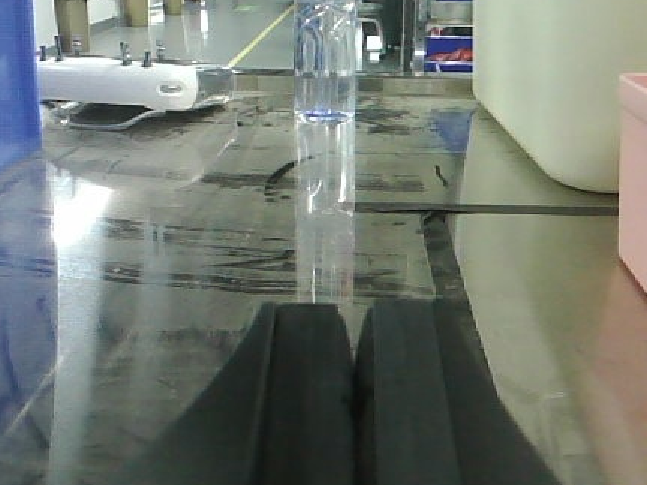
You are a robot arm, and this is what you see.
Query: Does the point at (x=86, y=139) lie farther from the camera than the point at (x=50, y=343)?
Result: Yep
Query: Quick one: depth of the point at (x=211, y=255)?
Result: 40.7 centimetres
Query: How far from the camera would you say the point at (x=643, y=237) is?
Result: 36.3 centimetres
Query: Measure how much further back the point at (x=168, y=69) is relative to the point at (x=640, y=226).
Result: 27.3 centimetres
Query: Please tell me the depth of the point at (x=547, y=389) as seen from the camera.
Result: 29.3 centimetres
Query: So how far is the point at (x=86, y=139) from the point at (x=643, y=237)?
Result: 43.6 centimetres
